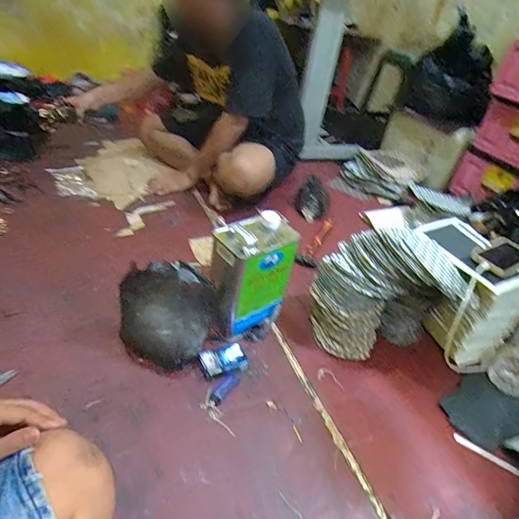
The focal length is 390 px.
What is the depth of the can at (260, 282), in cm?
86.4
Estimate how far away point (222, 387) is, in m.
0.771
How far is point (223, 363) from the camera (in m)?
0.801
